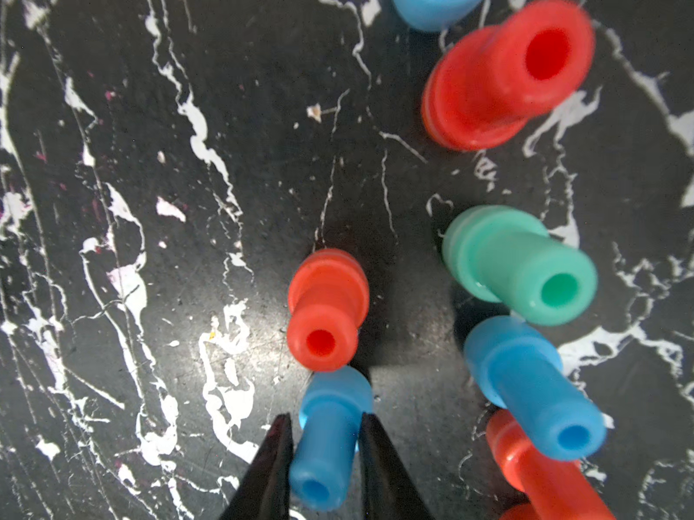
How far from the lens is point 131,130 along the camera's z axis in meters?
0.093

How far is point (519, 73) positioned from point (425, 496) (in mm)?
153

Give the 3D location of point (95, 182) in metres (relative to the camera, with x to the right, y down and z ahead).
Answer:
(-0.089, -0.026, 0.097)

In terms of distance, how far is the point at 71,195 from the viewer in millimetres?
99

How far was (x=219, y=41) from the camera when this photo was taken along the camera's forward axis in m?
0.087

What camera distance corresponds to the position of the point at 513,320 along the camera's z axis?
10.5 centimetres

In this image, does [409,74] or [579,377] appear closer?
[409,74]

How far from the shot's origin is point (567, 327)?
109mm

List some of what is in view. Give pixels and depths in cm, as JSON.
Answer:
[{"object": "blue stamp", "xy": [320, 455], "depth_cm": 7.6}, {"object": "green stamp", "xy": [518, 266], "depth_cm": 6.8}, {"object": "red stamp", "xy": [325, 310], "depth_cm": 7.0}]

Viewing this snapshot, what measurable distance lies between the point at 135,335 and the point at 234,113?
0.298 ft

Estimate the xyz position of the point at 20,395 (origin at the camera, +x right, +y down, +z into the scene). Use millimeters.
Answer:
(-150, 58, 122)

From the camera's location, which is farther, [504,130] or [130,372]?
[130,372]

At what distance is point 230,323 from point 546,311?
101mm

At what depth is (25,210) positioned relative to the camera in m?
0.100

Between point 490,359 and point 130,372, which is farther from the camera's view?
point 130,372

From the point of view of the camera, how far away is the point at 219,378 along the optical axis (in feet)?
0.387

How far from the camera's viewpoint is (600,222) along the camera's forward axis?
0.327 feet

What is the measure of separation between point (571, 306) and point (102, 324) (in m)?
0.157
